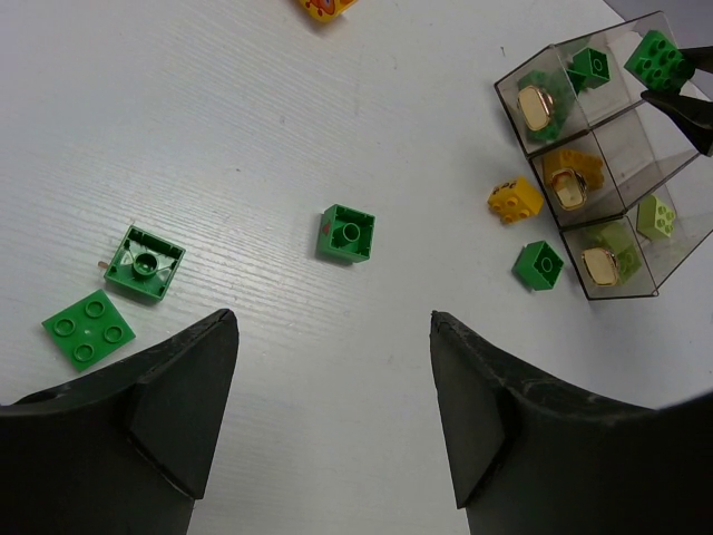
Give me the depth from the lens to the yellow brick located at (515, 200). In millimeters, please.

About 371 mm.

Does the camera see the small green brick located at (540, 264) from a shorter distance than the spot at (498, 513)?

no

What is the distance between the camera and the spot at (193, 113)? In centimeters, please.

Roughly 28.3 cm.

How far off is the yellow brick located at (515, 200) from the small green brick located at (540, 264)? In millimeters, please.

That's roughly 63 mm.

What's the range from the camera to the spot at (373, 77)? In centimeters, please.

It's 35.4 cm away.

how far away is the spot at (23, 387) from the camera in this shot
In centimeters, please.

Its depth is about 22.4 cm.

